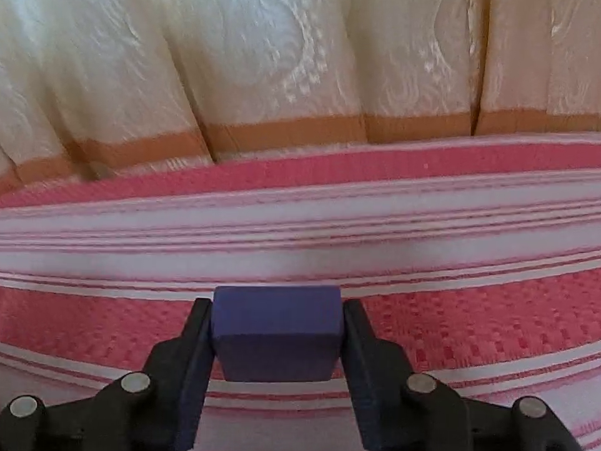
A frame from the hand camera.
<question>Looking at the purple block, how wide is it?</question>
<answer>3.6 centimeters</answer>
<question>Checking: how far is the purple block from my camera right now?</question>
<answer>10.2 centimeters</answer>
